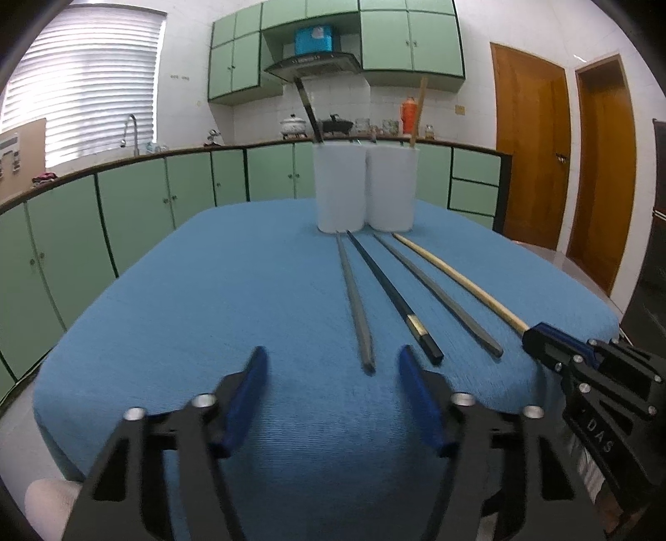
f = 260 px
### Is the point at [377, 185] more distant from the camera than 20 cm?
Yes.

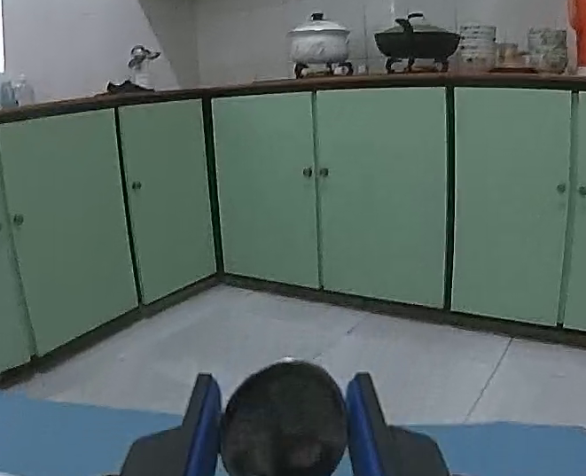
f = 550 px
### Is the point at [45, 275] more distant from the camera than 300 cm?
No.

